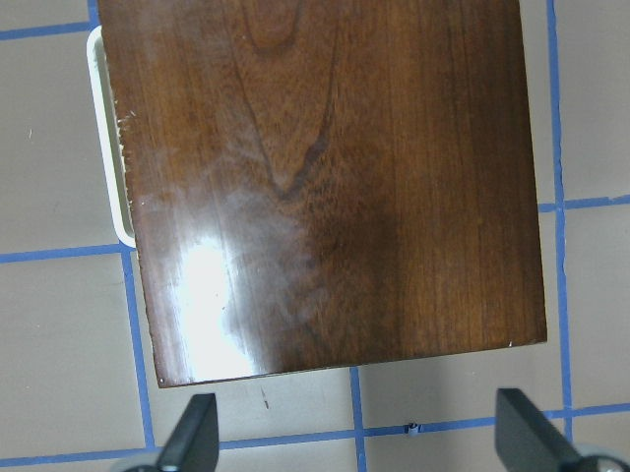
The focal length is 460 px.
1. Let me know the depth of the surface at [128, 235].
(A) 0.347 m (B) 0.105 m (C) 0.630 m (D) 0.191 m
(A) 0.347 m
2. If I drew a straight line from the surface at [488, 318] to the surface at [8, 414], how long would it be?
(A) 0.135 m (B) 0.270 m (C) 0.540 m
(C) 0.540 m
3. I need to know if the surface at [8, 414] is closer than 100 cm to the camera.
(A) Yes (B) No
(A) Yes
